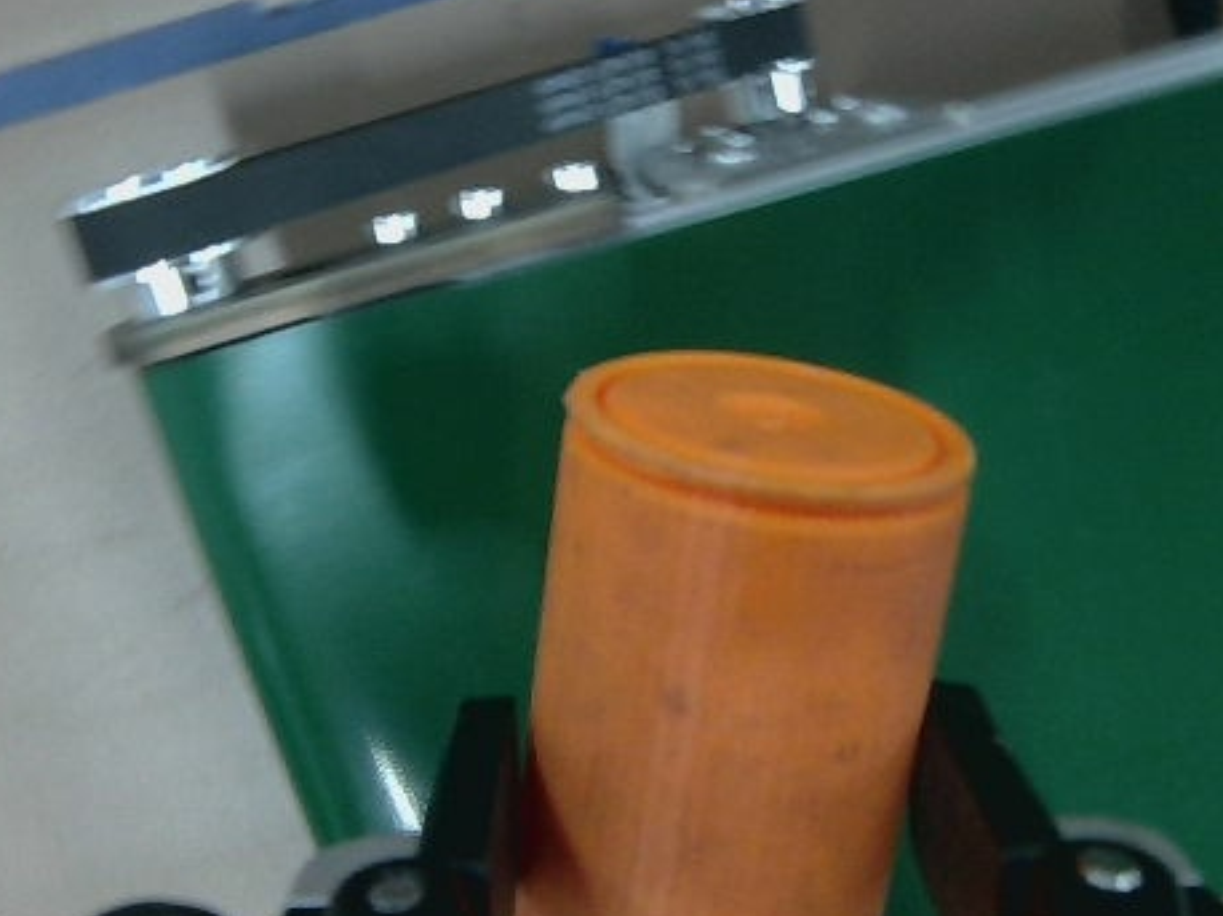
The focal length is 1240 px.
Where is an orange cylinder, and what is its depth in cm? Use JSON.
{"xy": [757, 514], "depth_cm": 12.5}
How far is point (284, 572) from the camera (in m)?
0.191
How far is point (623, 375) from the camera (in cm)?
15.1
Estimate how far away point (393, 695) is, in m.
0.196
